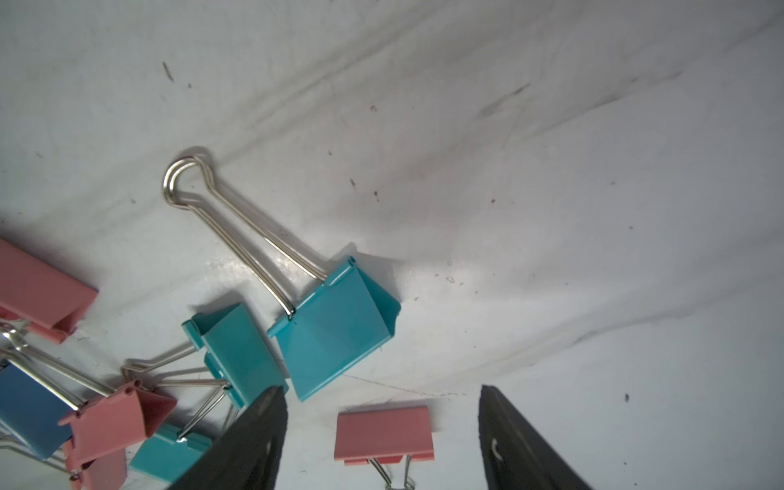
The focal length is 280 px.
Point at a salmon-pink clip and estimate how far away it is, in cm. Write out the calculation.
Pixel: (379, 436)
Opposite edges: (334, 454), (433, 445)
Size in pixels = sqrt((433 - 334)^2 + (454 - 445)^2) = 99 px
Real size ≈ 5.0 cm
Distance = focal length * real size / size in pixels = 280 * 5.0 / 99 = 14.1 cm
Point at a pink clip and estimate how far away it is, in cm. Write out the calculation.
Pixel: (118, 421)
Opposite edges: (110, 395), (130, 445)
Size in pixels = sqrt((130 - 110)^2 + (445 - 395)^2) = 54 px
Real size ≈ 2.4 cm
Distance = focal length * real size / size in pixels = 280 * 2.4 / 54 = 12.4 cm
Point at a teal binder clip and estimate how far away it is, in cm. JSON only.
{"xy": [339, 325], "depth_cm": 10.5}
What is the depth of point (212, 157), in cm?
9.1
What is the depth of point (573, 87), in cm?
8.0
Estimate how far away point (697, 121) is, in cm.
8.3
